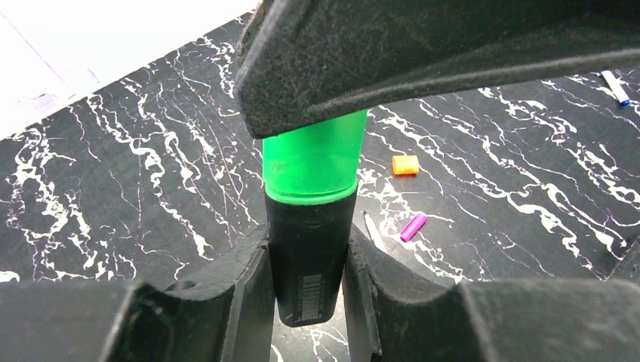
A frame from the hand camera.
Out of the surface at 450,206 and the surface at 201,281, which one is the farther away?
surface at 450,206
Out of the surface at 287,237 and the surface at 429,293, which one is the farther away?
surface at 287,237
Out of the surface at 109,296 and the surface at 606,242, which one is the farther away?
surface at 606,242
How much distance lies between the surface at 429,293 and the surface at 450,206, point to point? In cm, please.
38.0
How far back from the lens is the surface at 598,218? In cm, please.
39.6
